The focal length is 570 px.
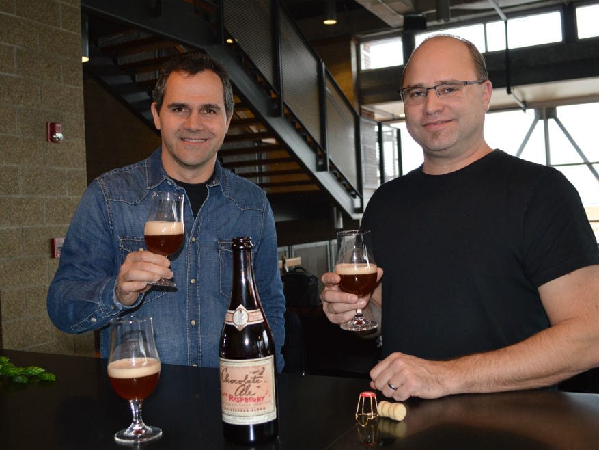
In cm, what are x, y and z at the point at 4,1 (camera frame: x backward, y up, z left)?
(-343, 134, 177)

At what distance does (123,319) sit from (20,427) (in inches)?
12.9

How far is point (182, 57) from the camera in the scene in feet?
6.40

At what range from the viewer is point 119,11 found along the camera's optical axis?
4346 millimetres

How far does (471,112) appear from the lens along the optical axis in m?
1.66

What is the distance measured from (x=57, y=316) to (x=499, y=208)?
4.46 feet

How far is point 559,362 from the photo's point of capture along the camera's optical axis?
1352mm

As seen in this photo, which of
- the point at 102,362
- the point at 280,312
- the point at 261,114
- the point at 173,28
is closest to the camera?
the point at 102,362

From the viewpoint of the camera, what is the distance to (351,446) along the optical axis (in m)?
0.99

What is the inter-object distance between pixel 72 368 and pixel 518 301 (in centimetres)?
127

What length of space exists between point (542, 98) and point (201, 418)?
39.8 feet

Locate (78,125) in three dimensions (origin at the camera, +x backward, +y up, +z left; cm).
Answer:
(-386, 67, 149)

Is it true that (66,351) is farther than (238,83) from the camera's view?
No

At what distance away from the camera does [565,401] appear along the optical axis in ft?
3.81

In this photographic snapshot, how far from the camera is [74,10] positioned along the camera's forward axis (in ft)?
12.7

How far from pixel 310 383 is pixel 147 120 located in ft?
17.4

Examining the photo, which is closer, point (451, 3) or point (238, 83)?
point (238, 83)

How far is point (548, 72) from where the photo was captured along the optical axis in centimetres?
1026

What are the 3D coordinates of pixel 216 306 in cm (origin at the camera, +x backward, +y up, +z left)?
(-194, -27, 28)

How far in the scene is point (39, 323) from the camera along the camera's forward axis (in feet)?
11.8

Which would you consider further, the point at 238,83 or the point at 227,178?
the point at 238,83

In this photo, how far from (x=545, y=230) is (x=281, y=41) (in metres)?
5.02

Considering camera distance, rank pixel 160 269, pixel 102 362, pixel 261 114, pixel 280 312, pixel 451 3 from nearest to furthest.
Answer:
1. pixel 160 269
2. pixel 102 362
3. pixel 280 312
4. pixel 261 114
5. pixel 451 3
